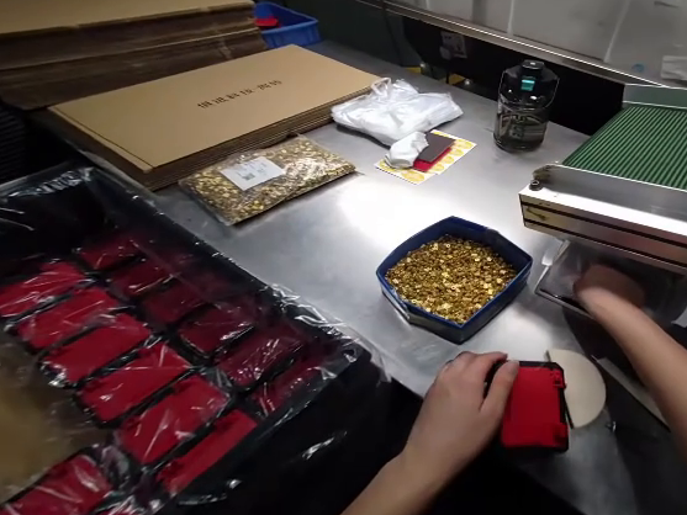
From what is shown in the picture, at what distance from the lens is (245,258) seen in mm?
668

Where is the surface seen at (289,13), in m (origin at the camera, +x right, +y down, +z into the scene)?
(-0.181, -0.937, 1.112)

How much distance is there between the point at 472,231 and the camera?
524 mm

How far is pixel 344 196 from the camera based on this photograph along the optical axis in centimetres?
70.6

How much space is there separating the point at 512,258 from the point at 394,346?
20.7 cm

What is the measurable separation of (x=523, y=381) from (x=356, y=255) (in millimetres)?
318

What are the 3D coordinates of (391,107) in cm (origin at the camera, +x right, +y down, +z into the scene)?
(7.9, -40.5, 76.4)

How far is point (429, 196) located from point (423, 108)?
28.7cm

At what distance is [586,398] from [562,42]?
757 millimetres

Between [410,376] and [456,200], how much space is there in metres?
0.349

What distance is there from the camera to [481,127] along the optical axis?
74.0 centimetres

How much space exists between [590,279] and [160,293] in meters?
0.589

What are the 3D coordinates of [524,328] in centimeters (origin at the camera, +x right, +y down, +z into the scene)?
(23.1, 13.3, 50.0)

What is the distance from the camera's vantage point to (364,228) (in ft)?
2.112

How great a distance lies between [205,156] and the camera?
0.790 m

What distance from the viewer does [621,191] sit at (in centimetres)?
34.7

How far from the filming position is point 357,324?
55.2cm

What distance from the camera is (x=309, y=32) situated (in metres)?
1.073
